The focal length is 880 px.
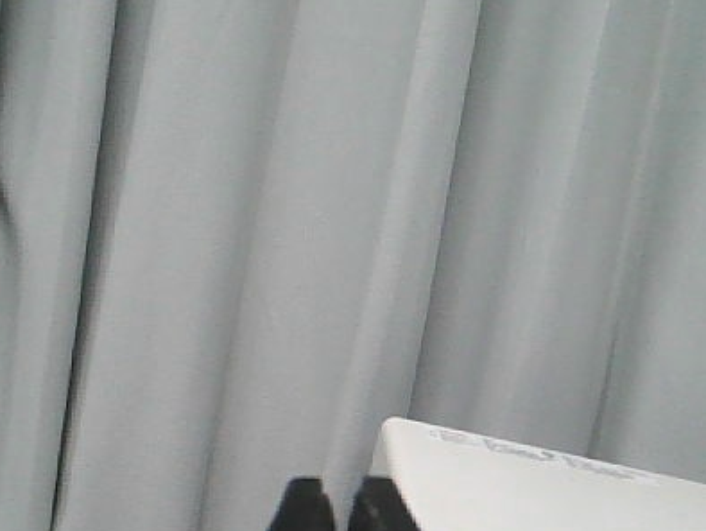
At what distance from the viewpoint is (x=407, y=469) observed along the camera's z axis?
471 millimetres

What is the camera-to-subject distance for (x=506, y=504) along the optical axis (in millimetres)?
448

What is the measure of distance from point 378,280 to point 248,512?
7.99 inches

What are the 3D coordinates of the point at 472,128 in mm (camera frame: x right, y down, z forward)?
(88, -101, 652)

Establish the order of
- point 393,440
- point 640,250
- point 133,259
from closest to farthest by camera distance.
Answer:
point 393,440 → point 133,259 → point 640,250

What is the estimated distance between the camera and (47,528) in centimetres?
64.8

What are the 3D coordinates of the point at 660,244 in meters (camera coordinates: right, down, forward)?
(0.229, -0.015, 0.660)

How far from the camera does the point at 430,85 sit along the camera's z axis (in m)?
0.617

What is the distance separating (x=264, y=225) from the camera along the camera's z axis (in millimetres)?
639

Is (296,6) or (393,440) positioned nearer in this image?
(393,440)

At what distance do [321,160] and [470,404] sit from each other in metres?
0.218

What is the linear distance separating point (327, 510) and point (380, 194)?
1.761 feet

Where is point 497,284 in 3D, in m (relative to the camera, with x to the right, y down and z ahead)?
(0.109, 0.014, 0.662)

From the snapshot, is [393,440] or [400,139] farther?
[400,139]

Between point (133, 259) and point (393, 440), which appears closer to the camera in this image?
point (393, 440)

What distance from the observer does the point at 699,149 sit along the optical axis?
0.649m

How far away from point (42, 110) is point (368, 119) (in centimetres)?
22.7

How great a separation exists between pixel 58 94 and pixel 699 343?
49.3 cm

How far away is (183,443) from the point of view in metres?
0.640

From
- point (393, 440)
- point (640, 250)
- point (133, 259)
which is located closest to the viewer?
point (393, 440)

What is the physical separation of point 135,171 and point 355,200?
0.156m

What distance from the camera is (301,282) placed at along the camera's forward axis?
0.641m

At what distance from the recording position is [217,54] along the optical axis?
2.010ft
